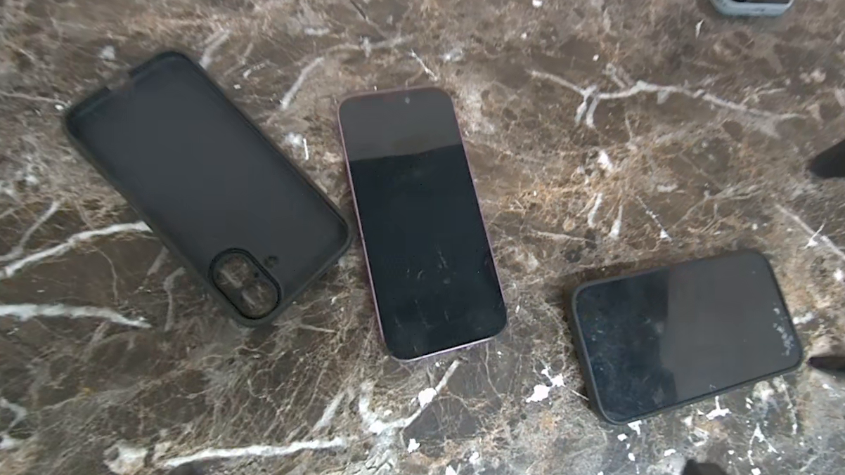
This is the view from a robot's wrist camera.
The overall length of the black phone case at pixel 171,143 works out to 0.148 meters.
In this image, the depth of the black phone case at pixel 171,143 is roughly 0.256 meters.
